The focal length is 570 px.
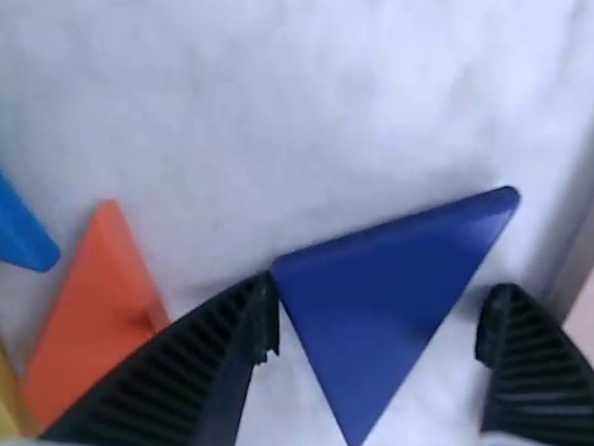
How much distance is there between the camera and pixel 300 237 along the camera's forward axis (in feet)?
0.362

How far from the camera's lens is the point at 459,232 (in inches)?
3.98

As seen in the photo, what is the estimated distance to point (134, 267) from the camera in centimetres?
11.1

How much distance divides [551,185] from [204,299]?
0.232ft

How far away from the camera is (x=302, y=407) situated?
12.9 centimetres

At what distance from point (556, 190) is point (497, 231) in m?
0.014

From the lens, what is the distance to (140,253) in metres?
0.114

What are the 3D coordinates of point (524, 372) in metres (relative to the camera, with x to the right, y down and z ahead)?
(0.036, 0.024, 0.091)

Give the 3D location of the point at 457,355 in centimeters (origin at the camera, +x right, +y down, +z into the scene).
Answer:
(3.4, 2.8, 12.0)

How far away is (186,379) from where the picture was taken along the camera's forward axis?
9.2 cm

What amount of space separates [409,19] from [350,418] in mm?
82

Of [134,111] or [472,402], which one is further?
[472,402]

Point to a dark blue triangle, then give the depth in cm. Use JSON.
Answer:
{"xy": [381, 311], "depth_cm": 11.1}

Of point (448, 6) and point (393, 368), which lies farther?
point (393, 368)

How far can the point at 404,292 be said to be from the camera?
0.109 metres

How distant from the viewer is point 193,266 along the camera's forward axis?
0.115m

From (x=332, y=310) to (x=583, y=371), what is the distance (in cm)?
4.4
